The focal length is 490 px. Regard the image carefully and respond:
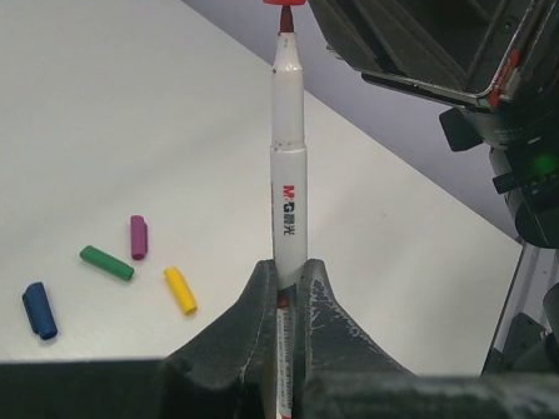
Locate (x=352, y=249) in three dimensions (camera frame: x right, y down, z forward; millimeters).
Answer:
(78, 42, 517)

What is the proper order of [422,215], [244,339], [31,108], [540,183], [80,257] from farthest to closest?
[422,215]
[31,108]
[80,257]
[540,183]
[244,339]

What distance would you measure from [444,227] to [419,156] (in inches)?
5.90

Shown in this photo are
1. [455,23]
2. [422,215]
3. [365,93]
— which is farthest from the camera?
[365,93]

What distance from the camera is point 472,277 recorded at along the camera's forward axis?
556 mm

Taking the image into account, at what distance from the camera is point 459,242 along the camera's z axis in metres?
0.597

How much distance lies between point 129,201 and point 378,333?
258 mm

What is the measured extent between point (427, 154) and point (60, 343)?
21.55 inches

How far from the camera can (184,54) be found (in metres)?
0.682

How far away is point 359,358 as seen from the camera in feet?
0.260

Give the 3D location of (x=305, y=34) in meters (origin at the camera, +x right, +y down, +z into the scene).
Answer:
(0.041, -0.270, 0.738)

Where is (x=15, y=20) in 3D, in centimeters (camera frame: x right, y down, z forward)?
(-31.5, -22.6, 59.6)

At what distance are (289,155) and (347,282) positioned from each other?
1.224 feet

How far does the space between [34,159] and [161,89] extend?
0.642ft

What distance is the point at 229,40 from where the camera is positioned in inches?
29.91

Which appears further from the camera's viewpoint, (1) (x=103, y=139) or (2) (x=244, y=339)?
(1) (x=103, y=139)

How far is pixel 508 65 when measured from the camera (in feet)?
0.502

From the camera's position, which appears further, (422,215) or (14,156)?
(422,215)

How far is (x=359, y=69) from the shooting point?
0.177 metres

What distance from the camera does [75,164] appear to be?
1.531 feet

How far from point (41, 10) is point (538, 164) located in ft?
2.064

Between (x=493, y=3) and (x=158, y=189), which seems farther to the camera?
(x=158, y=189)

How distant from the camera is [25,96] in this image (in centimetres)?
50.7
